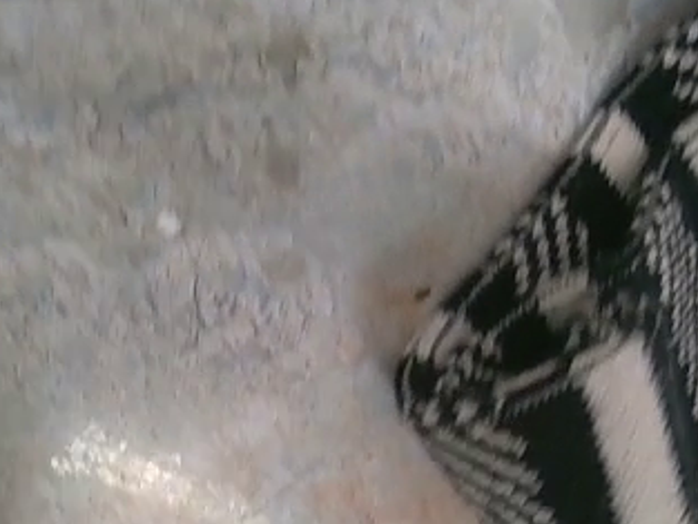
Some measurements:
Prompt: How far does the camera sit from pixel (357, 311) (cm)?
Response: Approximately 12.6 centimetres.

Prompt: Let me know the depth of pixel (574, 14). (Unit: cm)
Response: Roughly 13.5 centimetres.

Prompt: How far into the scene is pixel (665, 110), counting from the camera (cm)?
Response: That's 14.2 centimetres.

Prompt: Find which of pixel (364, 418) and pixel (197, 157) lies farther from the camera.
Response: Pixel (364, 418) is further away.

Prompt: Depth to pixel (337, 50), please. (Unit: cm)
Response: Pixel (337, 50) sits about 11.6 centimetres away.

